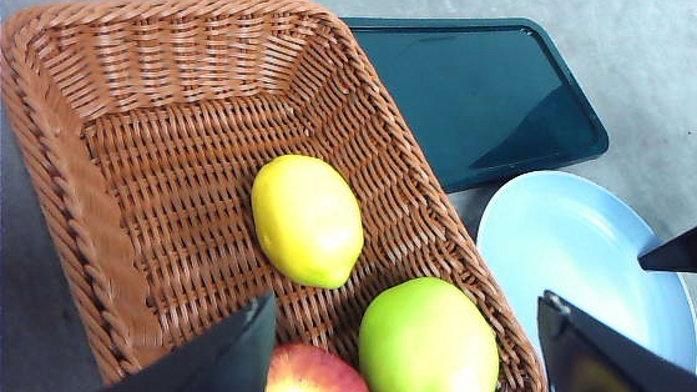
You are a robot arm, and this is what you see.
The real width of the smooth lemon is roughly 5.7 cm.
The smooth lemon appears at a camera distance of 29.0 cm.
